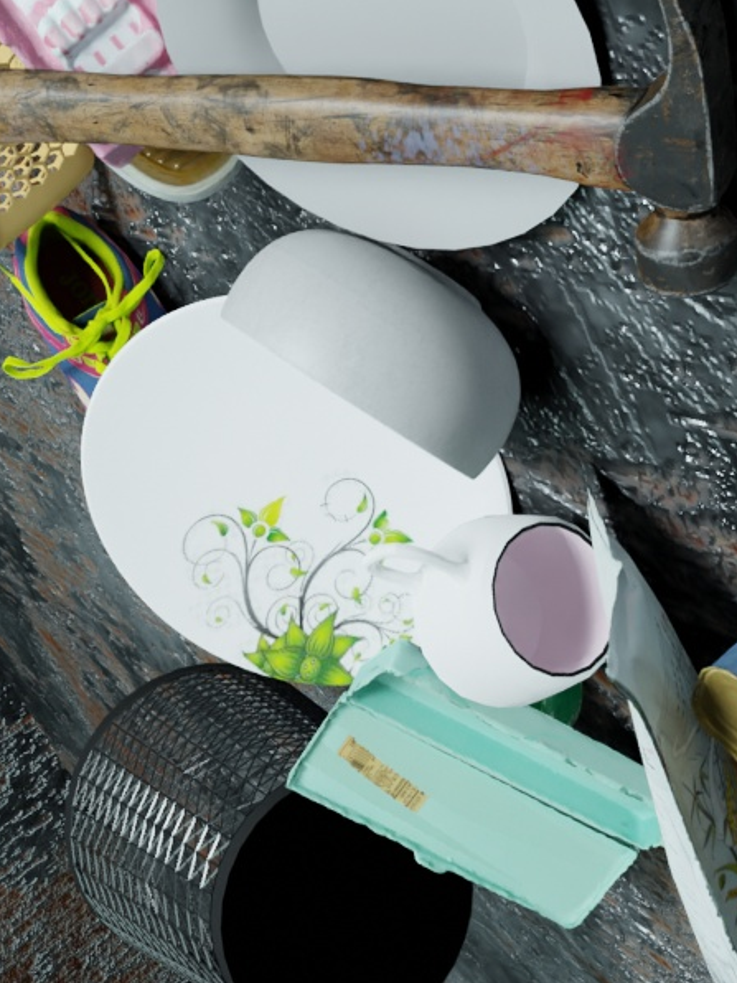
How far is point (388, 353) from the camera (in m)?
0.609
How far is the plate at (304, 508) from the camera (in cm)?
78.3
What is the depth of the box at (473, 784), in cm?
79.6
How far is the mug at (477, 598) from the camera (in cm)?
70.2
